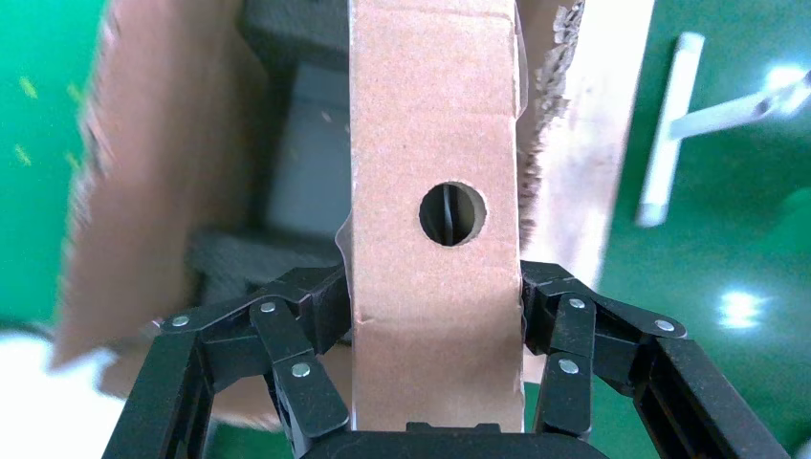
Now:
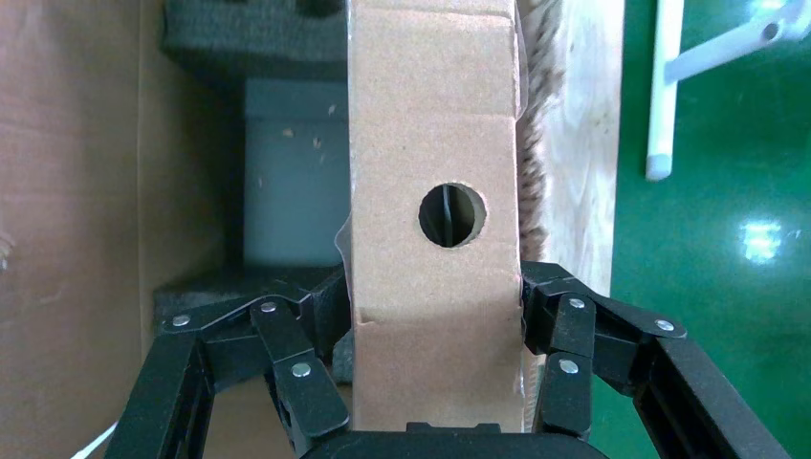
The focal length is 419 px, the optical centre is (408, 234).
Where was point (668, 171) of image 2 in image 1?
[659, 220]
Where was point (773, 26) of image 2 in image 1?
[768, 101]
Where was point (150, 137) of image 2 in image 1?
[215, 97]
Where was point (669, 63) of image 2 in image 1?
[675, 121]
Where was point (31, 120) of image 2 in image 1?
[142, 64]
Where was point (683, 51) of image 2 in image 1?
[689, 111]
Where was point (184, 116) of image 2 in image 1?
[242, 85]
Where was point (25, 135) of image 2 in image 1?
[137, 74]
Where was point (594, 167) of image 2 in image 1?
[591, 204]
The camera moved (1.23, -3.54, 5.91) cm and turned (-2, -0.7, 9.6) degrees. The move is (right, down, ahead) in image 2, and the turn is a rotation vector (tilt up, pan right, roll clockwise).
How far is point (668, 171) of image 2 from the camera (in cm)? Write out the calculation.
Match in image 1: (659, 220)
Lens distortion: small
With the camera's turn undone = (659, 220) rotated by (2, 0.7, -9.6) degrees = (660, 163)
Parallax in x = 660 − 668 = -8 px, too small to triangulate
Depth by eye ≈ 124.7 cm
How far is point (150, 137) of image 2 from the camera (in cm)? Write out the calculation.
Match in image 1: (215, 97)
Lens distortion: small
With the camera's turn undone = (215, 97) rotated by (2, 0.7, -9.6) degrees = (198, 116)
Parallax in x = 198 − 150 = 48 px
Pixels from centre = 198 − 408 = -210 px
Depth = (focal length × move right − pixels from centre × move ahead) ÷ parallax = (419 × 1.23 − (-210) × 5.91) ÷ 48 = (515.37 − (-1241.1)) ÷ 48 = 1756.47 ÷ 48 = 36.6 cm
